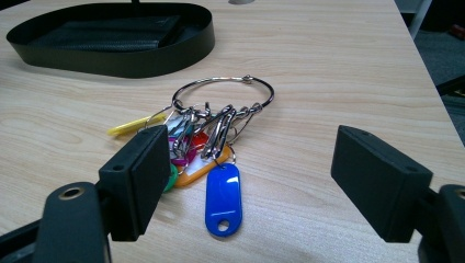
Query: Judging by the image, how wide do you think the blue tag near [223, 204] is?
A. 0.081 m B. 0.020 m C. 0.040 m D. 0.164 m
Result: B.
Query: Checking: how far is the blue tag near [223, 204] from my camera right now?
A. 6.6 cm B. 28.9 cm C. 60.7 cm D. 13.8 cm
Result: D.
